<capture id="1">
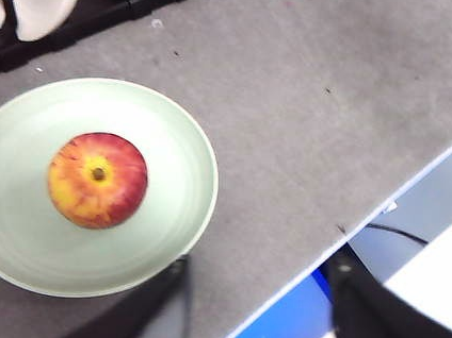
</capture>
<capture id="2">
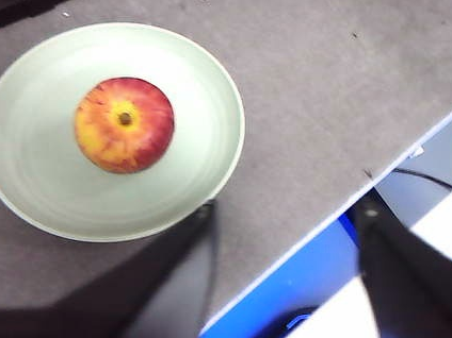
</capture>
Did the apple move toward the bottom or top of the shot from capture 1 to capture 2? top
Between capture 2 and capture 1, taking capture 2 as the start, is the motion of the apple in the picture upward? no
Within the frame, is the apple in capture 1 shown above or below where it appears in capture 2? below
